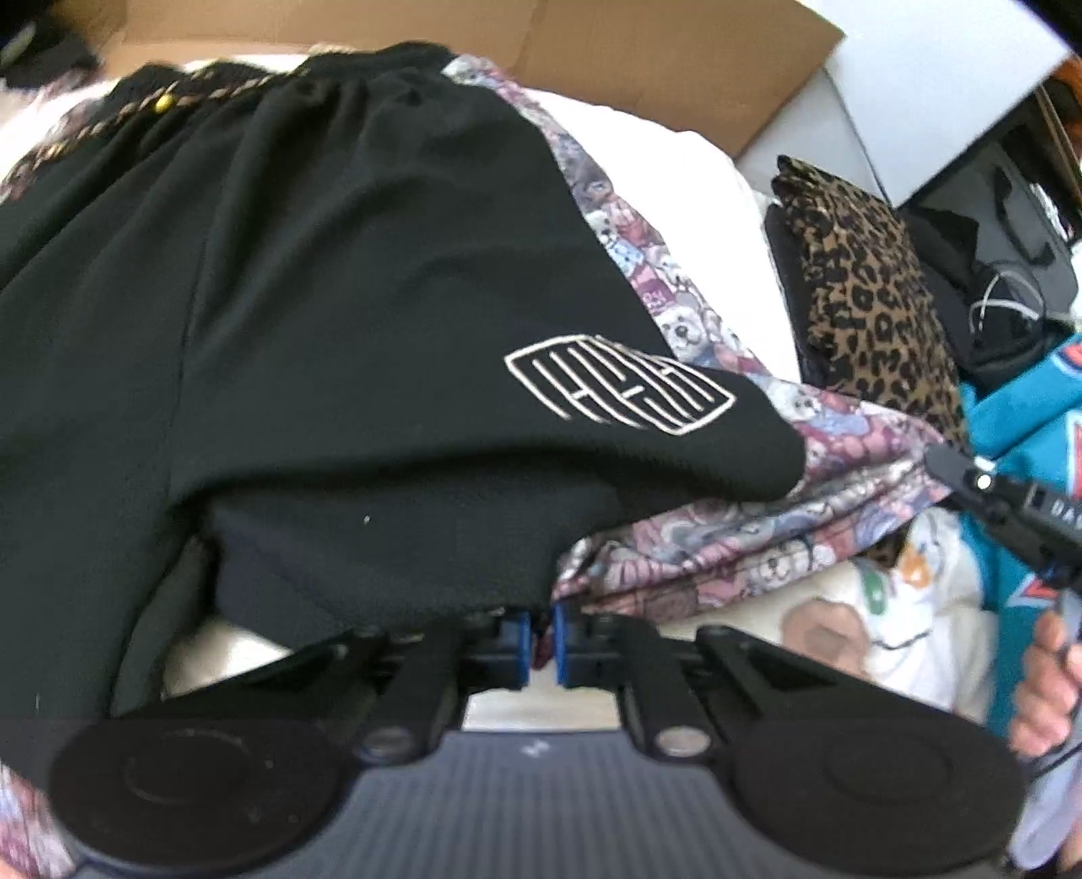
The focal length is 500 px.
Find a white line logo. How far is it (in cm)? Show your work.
Pixel: (592, 376)
Edge pixels: (507, 367), (735, 400)
Span in the image = sqrt((735 - 507)**2 + (400 - 367)**2) = 230 px
Real span ~ 10.3 cm
Depth = focal length * real span / span in the image = 500 * 10.3 / 230 = 22.4 cm
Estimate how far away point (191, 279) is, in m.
0.18
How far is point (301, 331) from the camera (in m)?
0.20
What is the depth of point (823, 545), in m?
0.21
